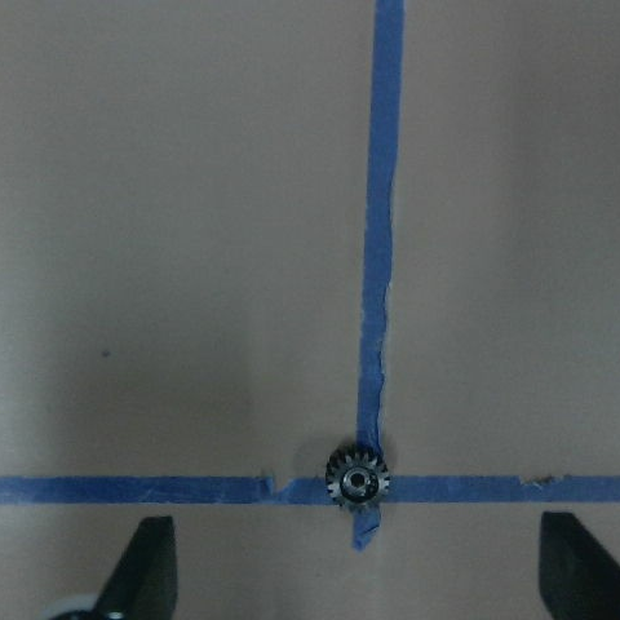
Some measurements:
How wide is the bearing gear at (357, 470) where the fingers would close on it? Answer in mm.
Probably around 22mm.

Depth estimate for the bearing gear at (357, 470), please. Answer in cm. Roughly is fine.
Around 21cm.

